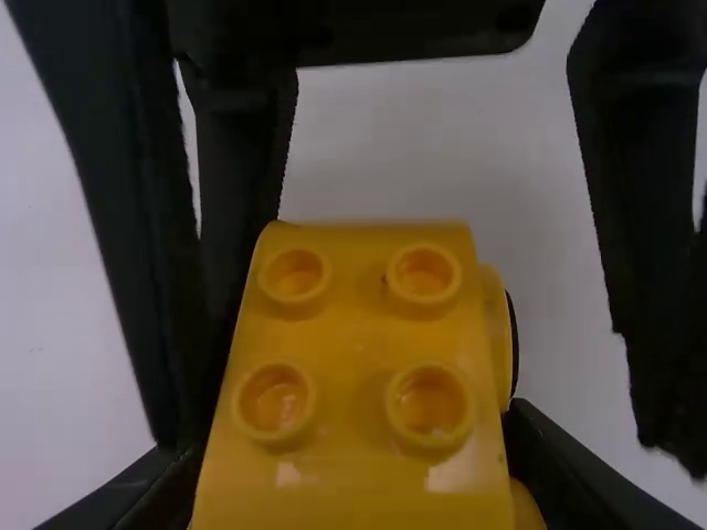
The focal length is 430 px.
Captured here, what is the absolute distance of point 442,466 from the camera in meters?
0.045

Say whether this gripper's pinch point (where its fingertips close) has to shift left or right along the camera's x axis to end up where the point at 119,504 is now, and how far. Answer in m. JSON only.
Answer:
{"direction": "left", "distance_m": 0.032}

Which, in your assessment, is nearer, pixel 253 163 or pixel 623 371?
pixel 253 163

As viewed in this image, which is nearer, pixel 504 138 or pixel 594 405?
pixel 594 405

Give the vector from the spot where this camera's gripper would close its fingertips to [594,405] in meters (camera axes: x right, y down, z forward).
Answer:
(0.055, -0.002, 0.008)

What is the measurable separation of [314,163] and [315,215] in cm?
2.8

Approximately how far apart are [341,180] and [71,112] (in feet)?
0.387

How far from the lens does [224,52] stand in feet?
0.254

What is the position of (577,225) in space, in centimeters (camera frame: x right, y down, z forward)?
(6.7, -1.4, 13.5)

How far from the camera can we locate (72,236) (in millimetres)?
155

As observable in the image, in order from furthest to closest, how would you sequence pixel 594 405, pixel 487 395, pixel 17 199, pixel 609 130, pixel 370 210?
pixel 17 199 → pixel 370 210 → pixel 594 405 → pixel 609 130 → pixel 487 395

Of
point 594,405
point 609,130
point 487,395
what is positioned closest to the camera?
point 487,395

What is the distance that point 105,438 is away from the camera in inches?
4.31

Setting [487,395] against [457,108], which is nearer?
[487,395]

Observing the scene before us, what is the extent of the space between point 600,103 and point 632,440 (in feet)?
0.245

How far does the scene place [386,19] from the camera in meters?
0.087

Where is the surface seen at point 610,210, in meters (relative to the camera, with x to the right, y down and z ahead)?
(0.036, -0.009, 0.062)

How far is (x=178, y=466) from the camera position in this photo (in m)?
0.063

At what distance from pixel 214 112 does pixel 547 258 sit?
0.100 metres

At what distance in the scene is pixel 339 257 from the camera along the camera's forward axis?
0.060 meters

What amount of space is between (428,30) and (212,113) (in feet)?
0.156

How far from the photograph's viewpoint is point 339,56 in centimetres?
9.3

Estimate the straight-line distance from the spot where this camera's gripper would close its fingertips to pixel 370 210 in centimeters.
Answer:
7.6

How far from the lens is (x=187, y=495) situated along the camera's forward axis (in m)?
0.065

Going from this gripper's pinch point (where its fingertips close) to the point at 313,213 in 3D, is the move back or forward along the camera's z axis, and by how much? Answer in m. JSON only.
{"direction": "forward", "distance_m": 0.055}

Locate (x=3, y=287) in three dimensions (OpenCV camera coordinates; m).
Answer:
(-0.121, 0.006, 0.144)

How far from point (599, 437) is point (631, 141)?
0.223ft
